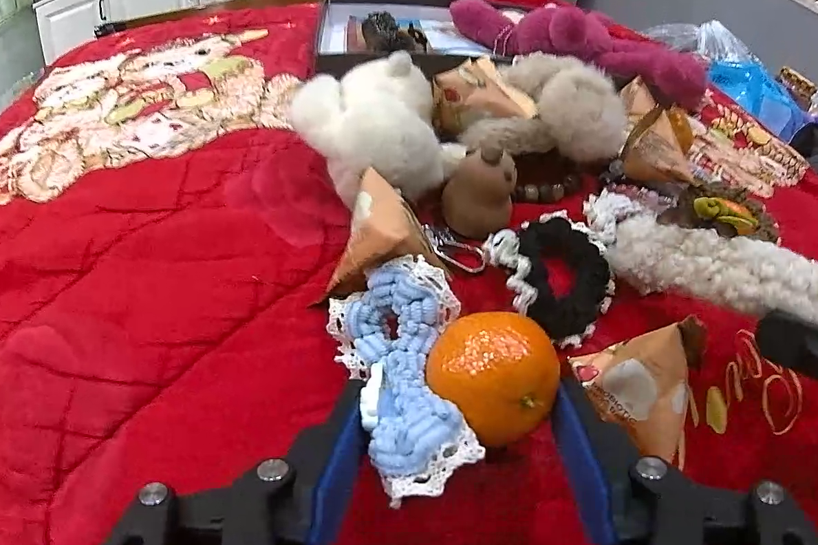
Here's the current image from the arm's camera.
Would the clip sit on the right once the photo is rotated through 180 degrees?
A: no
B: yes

A

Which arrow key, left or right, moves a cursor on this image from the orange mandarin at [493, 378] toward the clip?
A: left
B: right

B

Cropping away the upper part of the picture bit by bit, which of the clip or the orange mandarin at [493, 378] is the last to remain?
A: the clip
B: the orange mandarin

B

